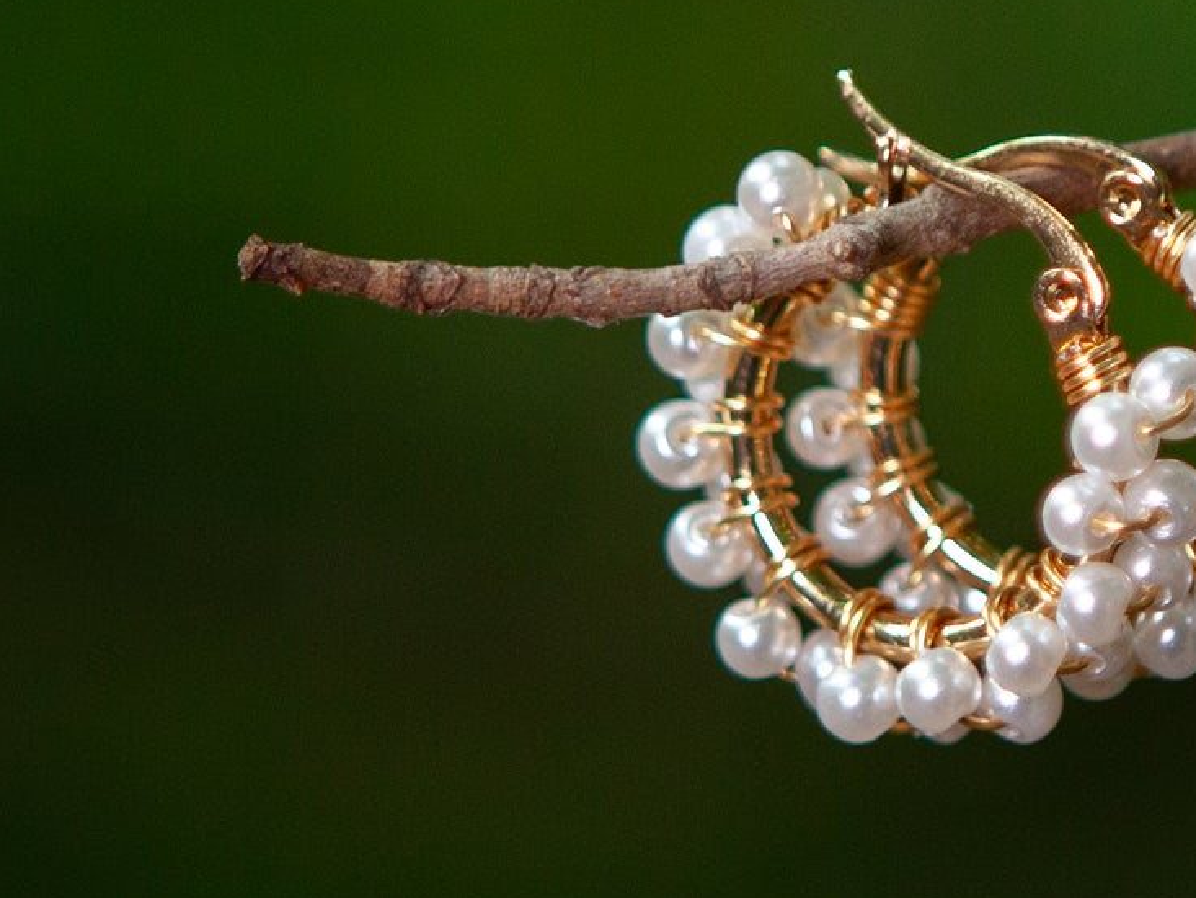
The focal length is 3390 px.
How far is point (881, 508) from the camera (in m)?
0.16
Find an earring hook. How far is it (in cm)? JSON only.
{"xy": [1022, 206], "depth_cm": 14.3}
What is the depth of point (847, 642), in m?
0.15
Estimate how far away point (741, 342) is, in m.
0.15
